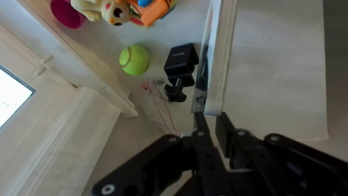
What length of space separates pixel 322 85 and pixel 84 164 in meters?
0.529

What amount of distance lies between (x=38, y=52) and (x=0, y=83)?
0.290 feet

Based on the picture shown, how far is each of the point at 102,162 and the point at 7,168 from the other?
0.182 m

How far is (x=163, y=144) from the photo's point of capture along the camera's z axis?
114 millimetres

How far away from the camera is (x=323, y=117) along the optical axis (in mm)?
485

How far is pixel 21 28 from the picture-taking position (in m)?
0.371

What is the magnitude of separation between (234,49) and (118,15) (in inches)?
8.82

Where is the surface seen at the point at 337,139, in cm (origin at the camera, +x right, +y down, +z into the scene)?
(43.8, 10.9, 54.0)

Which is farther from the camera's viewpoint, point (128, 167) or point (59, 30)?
point (59, 30)

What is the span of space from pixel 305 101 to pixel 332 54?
415 millimetres

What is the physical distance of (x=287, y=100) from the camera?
0.469 m

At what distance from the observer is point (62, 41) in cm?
38.2

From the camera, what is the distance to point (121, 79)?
543 mm

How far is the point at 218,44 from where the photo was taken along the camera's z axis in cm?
14.6

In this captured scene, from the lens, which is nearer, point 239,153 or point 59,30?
point 239,153

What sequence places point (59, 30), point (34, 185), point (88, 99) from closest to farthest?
point (34, 185) → point (59, 30) → point (88, 99)

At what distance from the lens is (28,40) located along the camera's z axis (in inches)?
15.40

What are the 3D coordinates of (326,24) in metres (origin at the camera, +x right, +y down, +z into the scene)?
(0.630, -0.312, 0.829)

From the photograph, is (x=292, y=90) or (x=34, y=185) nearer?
(x=34, y=185)

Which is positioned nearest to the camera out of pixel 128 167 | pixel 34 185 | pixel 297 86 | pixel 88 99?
pixel 128 167

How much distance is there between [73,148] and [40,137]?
65 millimetres

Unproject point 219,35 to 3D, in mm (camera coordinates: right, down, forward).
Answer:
(32, -47, 144)

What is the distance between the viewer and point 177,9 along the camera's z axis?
0.356 metres
